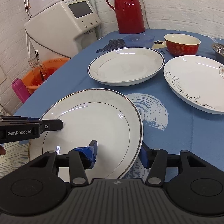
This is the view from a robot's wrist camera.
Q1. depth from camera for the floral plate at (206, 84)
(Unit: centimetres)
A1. ~20.9 centimetres

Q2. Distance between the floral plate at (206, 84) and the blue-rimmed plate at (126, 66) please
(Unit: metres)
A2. ~0.194 metres

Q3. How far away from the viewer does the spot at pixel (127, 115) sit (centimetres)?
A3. ~15.8 centimetres

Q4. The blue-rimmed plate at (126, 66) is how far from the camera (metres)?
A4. ~0.306 metres

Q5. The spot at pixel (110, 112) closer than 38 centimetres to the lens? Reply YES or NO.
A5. YES

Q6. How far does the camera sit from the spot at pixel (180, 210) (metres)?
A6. ~0.034 metres

